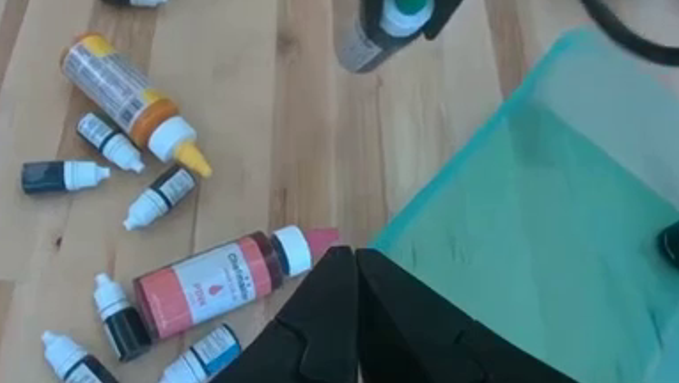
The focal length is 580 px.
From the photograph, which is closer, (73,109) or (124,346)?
(124,346)

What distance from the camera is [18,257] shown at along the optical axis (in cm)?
31.5

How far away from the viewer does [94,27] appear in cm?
39.0

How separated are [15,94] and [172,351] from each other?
0.20 m

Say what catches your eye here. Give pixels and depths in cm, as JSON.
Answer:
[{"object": "translucent green square tray", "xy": [580, 254], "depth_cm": 40.4}]

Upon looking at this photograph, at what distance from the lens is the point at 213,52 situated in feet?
1.33

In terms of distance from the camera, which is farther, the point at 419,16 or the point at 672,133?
the point at 672,133

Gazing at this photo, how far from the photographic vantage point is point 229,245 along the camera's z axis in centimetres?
31.6

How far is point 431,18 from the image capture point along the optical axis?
27.9 cm

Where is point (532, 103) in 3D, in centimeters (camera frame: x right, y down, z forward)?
(14.7, -6.7, 44.9)

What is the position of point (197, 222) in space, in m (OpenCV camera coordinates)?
(-0.087, 0.019, 0.349)

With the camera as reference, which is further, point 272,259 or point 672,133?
point 672,133

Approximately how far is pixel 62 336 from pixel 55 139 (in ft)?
0.41

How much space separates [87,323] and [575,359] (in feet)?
0.96

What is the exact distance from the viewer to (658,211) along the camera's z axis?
0.43m

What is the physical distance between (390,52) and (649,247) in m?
0.26

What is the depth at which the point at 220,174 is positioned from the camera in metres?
0.37

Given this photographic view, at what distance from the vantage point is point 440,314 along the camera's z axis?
0.255 ft
